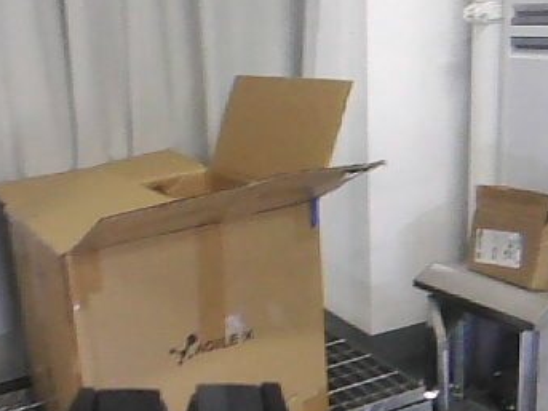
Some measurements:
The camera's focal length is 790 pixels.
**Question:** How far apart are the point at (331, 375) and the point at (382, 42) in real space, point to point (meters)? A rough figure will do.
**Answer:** 0.83 m

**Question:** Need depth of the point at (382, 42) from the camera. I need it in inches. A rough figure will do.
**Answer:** 80 in

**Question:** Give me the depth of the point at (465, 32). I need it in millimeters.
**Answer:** 2094 mm

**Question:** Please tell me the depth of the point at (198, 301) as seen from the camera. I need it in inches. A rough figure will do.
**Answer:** 54 in

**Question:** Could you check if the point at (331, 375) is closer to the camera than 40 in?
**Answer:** no

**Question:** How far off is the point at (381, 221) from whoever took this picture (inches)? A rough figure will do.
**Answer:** 85 in

